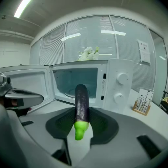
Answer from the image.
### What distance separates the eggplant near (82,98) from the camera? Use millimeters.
Estimated at 120 mm.

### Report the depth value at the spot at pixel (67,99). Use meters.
It's about 0.291 m away.

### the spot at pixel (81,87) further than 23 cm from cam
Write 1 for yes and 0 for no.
0

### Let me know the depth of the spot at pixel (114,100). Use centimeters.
18.0 cm.

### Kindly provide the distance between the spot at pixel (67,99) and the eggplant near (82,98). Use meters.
I get 0.204 m.

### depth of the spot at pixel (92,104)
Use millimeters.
Depth: 251 mm.

